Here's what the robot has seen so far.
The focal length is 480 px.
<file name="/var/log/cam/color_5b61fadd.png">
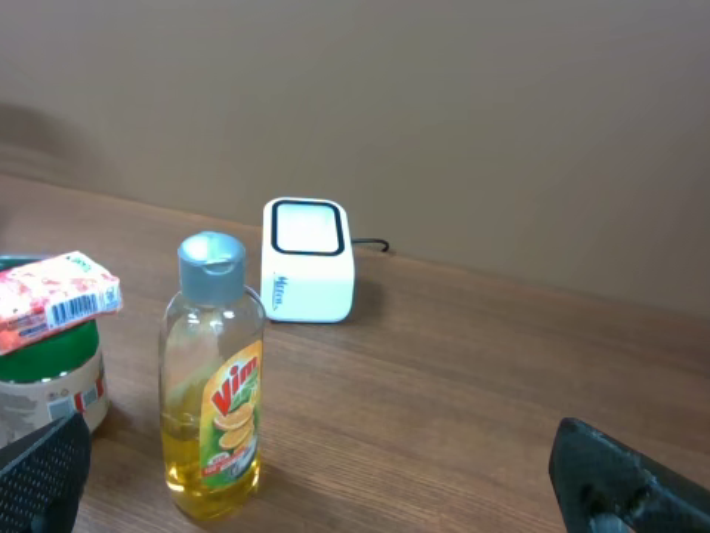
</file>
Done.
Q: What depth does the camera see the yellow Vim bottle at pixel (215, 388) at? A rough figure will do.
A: That's 231 mm.
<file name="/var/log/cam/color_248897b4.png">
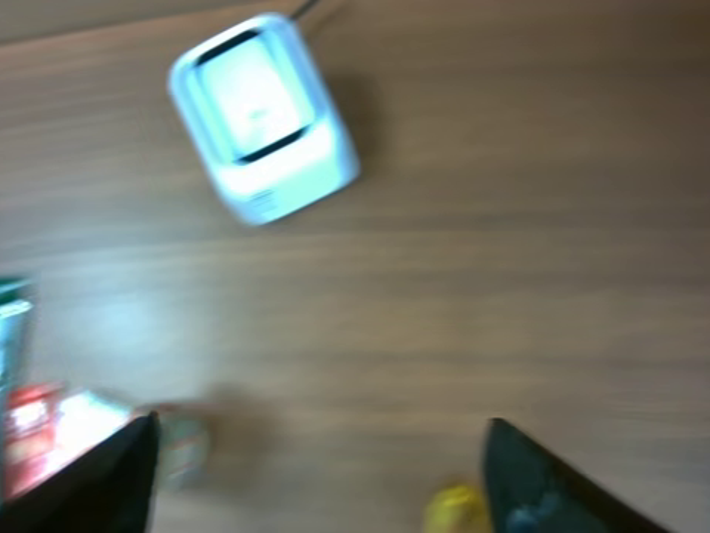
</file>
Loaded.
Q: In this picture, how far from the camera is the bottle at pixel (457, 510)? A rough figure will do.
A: Approximately 331 mm.
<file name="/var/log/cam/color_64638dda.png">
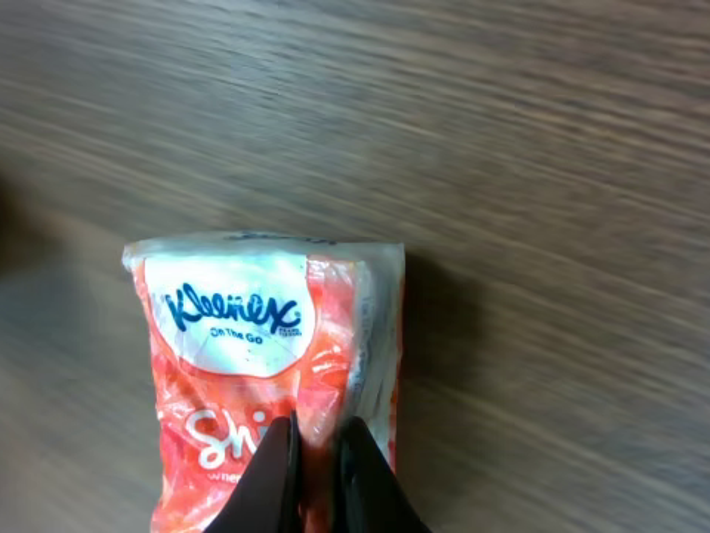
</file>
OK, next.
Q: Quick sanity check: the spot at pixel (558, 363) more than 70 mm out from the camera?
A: yes
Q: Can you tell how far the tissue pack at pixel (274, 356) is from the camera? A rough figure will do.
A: Estimated at 91 mm.
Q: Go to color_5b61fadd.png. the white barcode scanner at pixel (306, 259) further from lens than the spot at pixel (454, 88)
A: no
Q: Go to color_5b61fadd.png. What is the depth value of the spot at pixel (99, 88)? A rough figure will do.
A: About 651 mm from the camera.
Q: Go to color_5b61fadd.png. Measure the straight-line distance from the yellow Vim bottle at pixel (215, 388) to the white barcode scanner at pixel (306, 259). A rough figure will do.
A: Around 235 mm, point to point.
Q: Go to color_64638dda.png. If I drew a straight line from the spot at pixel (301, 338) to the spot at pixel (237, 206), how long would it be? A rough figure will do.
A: Estimated: 41 mm.
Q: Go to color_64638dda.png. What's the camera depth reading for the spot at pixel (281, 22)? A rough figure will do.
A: Depth: 100 mm.
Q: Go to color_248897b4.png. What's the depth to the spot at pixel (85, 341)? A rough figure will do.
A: About 395 mm.
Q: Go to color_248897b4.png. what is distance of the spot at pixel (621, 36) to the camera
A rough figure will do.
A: The depth is 394 mm.
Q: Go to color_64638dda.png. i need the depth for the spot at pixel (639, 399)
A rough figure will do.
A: Maybe 90 mm.
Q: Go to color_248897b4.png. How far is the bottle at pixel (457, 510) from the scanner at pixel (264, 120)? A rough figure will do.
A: That's roughly 302 mm.
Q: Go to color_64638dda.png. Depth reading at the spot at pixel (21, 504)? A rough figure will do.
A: It's roughly 177 mm from the lens.
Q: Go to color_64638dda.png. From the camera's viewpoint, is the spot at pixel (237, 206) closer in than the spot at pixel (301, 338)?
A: no
